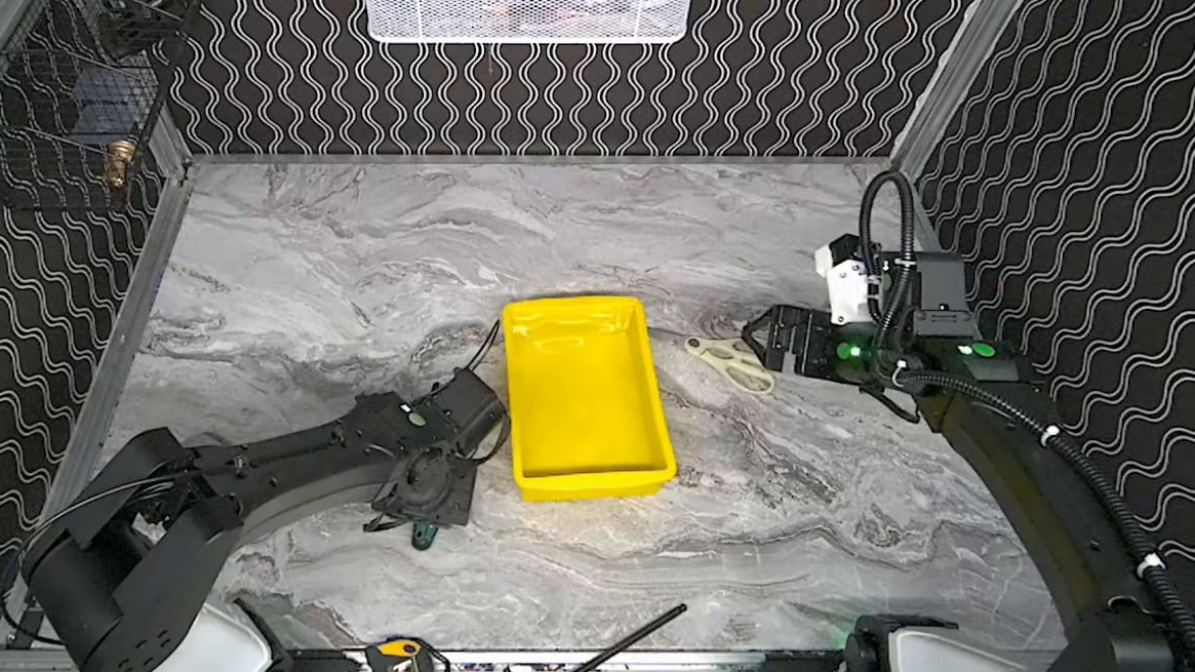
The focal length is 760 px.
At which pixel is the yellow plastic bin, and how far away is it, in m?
(588, 410), 0.940 m
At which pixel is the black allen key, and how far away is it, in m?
(611, 649), 0.783 m
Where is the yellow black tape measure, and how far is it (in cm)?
(401, 667), 74.9 cm
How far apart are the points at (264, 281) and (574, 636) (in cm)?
62.0
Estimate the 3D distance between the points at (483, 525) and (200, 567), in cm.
47.8
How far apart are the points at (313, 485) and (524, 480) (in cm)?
35.3
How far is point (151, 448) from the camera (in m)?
0.466
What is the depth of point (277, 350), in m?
1.016
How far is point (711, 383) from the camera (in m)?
0.985
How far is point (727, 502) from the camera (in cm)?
88.7
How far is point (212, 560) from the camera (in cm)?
44.3
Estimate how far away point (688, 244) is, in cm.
113.3
